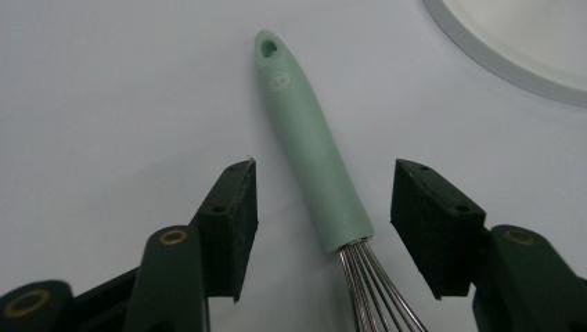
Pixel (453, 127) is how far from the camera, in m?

0.166

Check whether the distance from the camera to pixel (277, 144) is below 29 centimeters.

yes

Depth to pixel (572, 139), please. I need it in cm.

16.6

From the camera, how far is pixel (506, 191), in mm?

155

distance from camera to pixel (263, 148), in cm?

15.8

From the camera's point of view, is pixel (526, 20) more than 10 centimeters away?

yes

